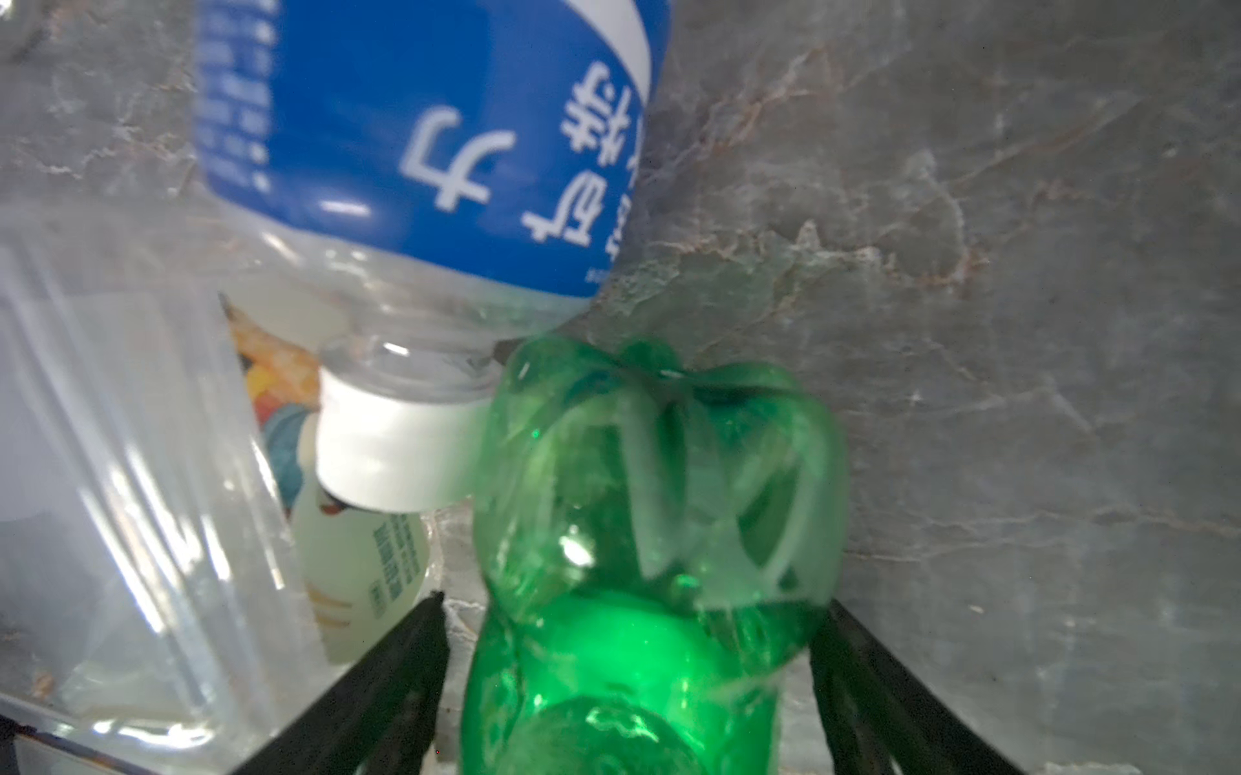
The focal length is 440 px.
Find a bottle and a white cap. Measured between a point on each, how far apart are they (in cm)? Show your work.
Bottle: pixel (420, 141), depth: about 4.8 cm
White cap: pixel (394, 450), depth: about 7.3 cm
Gap across the image: about 4.0 cm
Depth gap = 7.3 - 4.8 = 2.5 cm
Distance = sqrt(gap across the image^2 + depth gap^2) = sqrt(4.0^2 + 2.5^2) = 4.7 cm
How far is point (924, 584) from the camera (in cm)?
10.4
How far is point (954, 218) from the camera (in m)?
0.091
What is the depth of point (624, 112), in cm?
6.1
